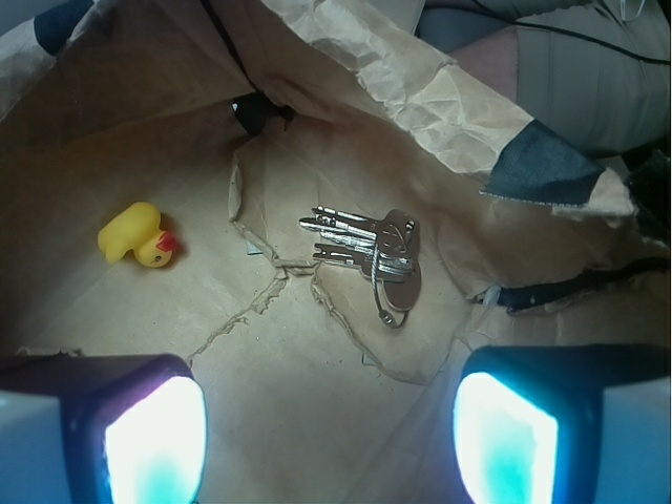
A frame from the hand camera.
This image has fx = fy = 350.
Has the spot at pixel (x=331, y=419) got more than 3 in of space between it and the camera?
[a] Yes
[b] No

[a] Yes

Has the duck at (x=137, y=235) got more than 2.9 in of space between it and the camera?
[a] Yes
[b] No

[a] Yes

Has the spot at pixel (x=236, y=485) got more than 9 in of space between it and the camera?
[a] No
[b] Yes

[a] No

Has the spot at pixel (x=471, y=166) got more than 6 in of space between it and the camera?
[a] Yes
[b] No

[b] No

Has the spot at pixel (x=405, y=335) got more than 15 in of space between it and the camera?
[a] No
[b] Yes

[a] No

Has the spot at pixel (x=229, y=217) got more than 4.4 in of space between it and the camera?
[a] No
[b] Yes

[b] Yes

